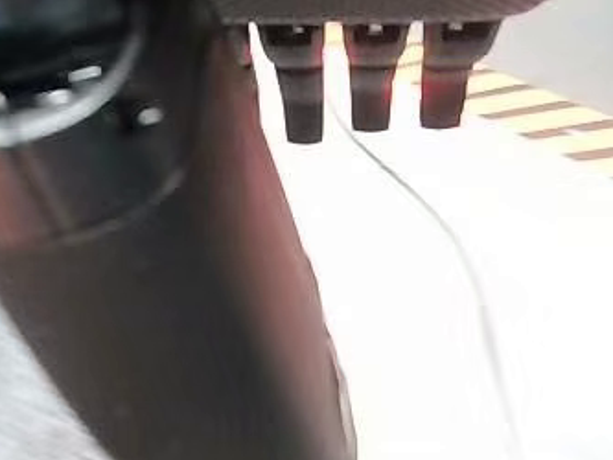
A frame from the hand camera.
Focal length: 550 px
The estimated depth of the surface at (260, 241) from the camera is 6.7 centimeters.
The distance separating the surface at (260, 241) and the surface at (157, 414) is roughly 2.6 centimeters.
Relative to the camera, the surface at (232, 72) sits at a depth of 6.3 centimeters.
The surface at (210, 398) appears at a camera distance of 7.2 centimeters.
